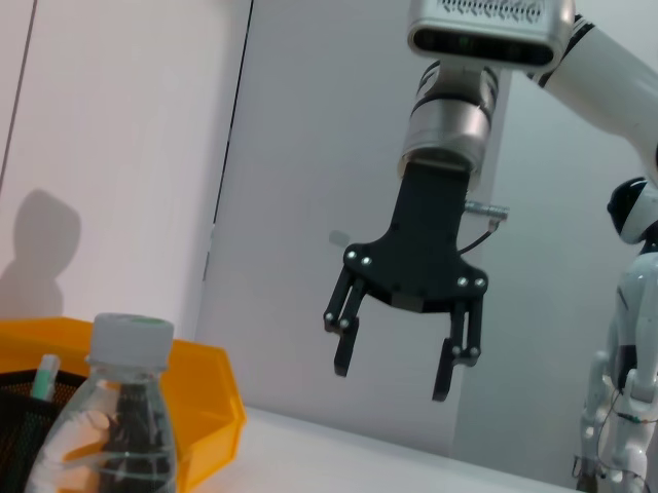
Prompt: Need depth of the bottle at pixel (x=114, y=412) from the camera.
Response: 24.2 cm

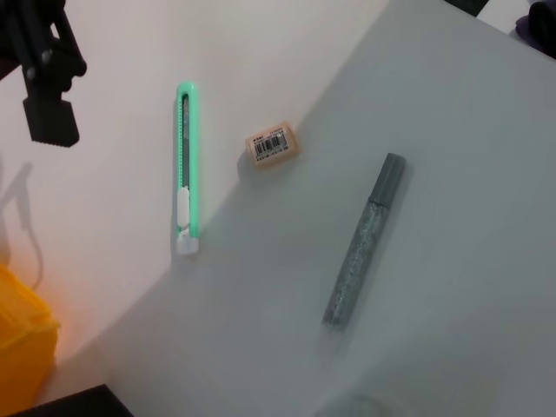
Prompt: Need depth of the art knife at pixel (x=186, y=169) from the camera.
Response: 38.6 cm

